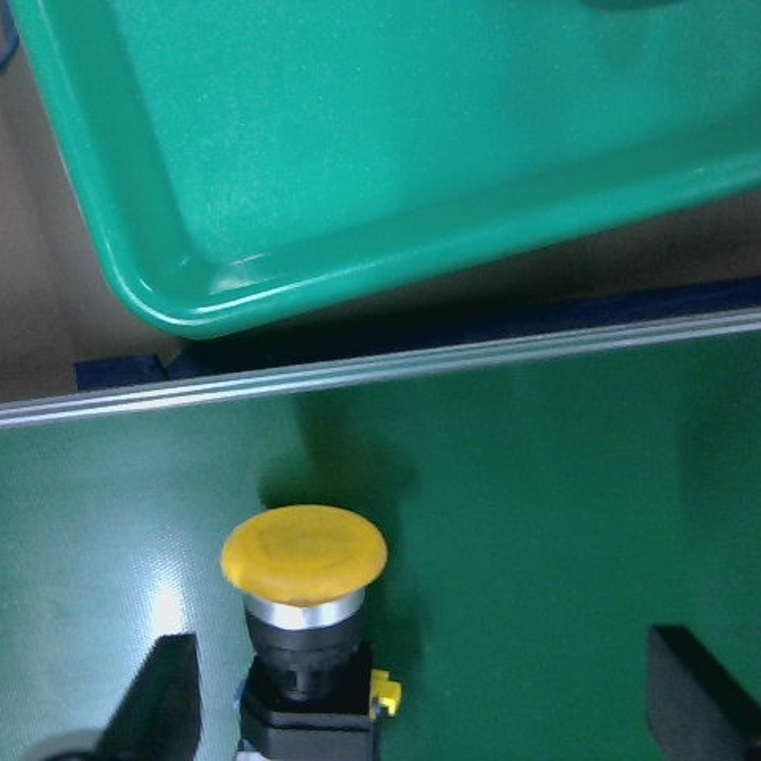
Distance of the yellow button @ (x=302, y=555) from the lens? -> Somewhere near 7 inches.
